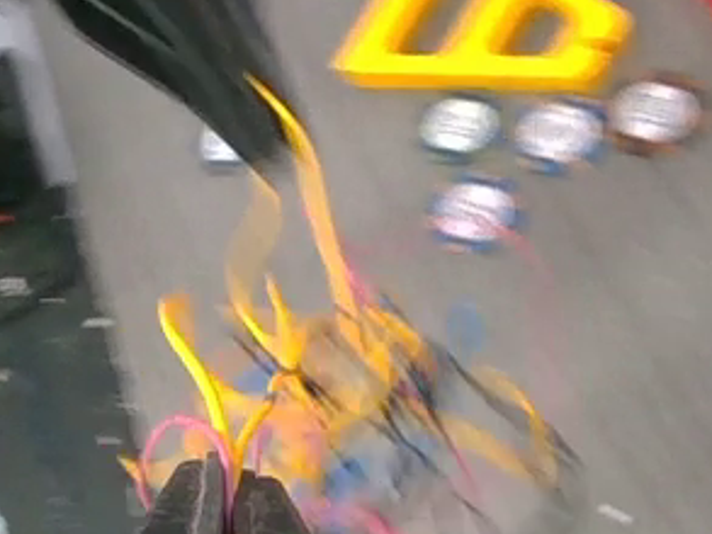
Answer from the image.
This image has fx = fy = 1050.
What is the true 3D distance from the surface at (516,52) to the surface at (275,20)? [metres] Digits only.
0.150
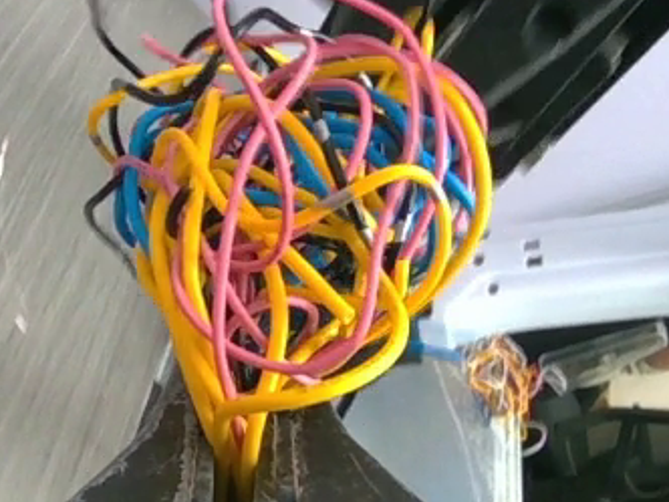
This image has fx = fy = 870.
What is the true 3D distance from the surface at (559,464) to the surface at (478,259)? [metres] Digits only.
2.627
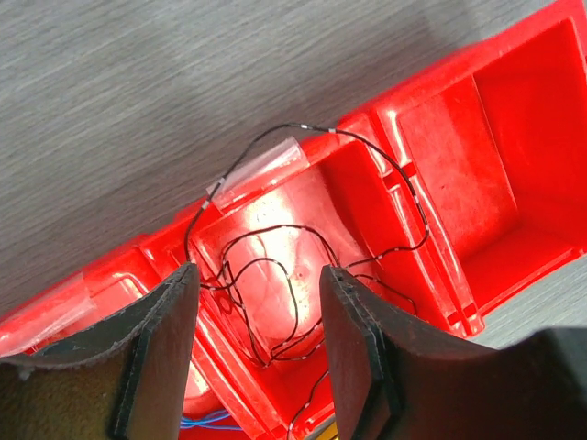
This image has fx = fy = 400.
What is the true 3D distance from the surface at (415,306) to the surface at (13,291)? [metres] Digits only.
0.246
